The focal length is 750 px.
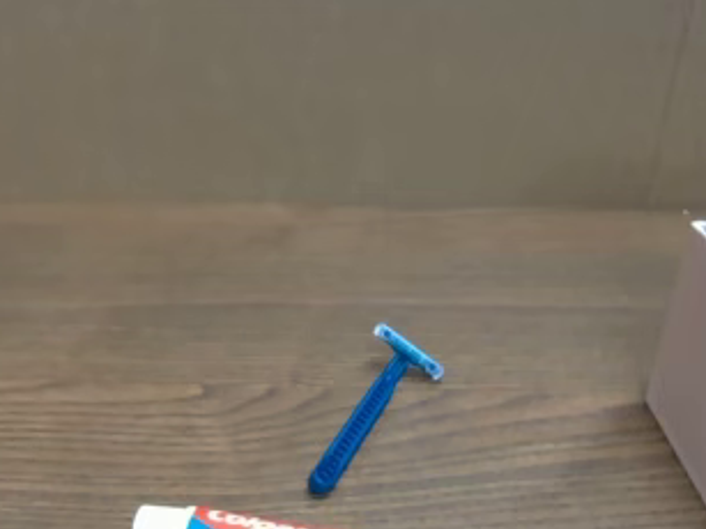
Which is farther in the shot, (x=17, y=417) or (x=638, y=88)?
(x=638, y=88)

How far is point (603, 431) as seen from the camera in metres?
0.37

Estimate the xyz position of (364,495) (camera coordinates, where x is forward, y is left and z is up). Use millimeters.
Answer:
(328, -5, -103)

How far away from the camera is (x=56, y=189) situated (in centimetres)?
61.7

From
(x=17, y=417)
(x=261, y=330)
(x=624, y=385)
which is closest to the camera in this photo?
(x=17, y=417)

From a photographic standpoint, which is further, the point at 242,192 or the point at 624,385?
the point at 242,192

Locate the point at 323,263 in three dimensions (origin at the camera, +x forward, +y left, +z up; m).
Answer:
(0.527, 0.021, 0.000)

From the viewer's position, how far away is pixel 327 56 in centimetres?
56.4

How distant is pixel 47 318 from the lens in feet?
1.50

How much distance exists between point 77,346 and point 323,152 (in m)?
0.26

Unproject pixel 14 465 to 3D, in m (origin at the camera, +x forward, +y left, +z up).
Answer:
(0.342, 0.159, -0.094)

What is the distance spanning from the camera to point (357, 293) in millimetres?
488

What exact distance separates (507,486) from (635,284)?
0.23 meters

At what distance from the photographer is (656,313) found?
47.1 centimetres

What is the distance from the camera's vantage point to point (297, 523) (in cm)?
31.3

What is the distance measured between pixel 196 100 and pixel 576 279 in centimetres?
31.2

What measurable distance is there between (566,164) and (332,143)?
0.19 m

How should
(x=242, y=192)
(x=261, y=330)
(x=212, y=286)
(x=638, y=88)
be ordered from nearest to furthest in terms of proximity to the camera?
(x=261, y=330), (x=212, y=286), (x=638, y=88), (x=242, y=192)

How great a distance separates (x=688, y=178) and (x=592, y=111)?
10.2cm

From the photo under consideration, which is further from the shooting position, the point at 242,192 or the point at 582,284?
the point at 242,192

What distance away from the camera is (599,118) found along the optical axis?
1.916 feet

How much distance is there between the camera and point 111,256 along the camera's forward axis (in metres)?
0.53

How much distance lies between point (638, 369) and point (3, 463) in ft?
1.09
